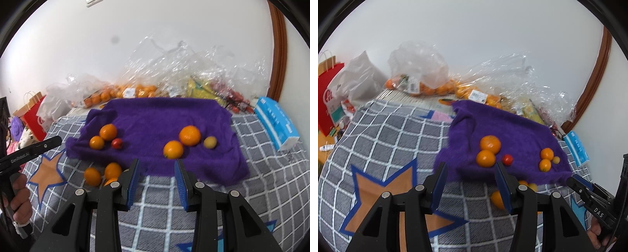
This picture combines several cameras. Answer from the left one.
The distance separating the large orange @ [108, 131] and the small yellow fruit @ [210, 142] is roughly 21.5 cm.
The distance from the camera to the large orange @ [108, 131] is 25.3 cm.
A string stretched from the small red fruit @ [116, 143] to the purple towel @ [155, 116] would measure 13.5 cm.
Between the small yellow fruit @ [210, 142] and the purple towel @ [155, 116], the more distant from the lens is the purple towel.
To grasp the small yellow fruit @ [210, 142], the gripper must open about 2.8 cm.
